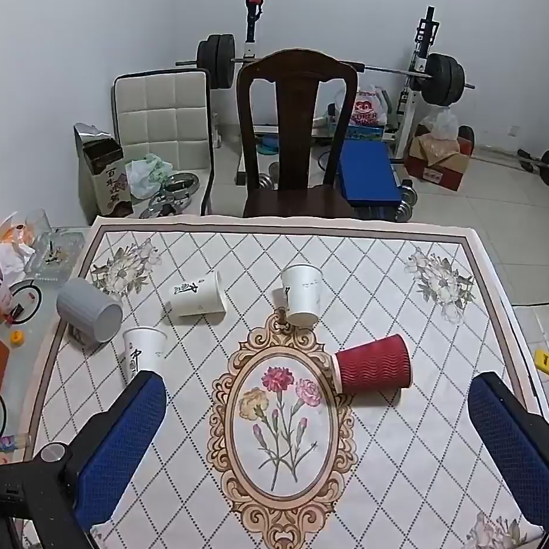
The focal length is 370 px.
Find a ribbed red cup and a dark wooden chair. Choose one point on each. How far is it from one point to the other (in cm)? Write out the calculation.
Ribbed red cup: pixel (371, 364), depth: about 50.2 cm
Dark wooden chair: pixel (296, 135), depth: about 124.9 cm
Offset across the image: about 63.4 cm
Depth offset = 124.9 - 50.2 = 74.7 cm
Total distance = sqrt(offset across the image^2 + depth offset^2) = sqrt(63.4^2 + 74.7^2) = 98.0 cm
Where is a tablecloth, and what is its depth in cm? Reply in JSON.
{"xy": [438, 459], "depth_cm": 47.4}
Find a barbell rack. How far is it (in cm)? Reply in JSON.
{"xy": [423, 44], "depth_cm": 174.7}
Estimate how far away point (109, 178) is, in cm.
104.0
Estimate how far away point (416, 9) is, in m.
1.785
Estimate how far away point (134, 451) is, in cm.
8.5
